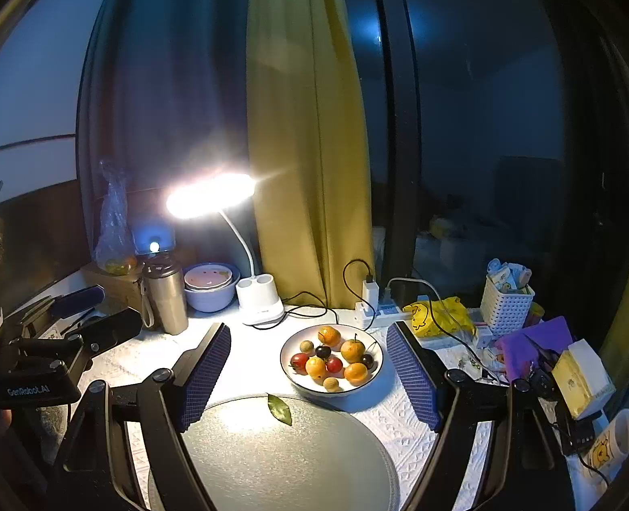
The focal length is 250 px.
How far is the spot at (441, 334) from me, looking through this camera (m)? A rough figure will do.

The camera is 0.43 metres from the spot at (441, 334).

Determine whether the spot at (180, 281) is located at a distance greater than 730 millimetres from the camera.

No.

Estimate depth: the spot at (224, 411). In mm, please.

Close to 307 millimetres.

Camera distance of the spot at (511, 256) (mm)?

Looks like 550 millimetres.

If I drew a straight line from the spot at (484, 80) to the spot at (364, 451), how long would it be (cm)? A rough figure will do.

Close to 81 centimetres.

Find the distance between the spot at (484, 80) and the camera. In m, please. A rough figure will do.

Approximately 0.40 metres.

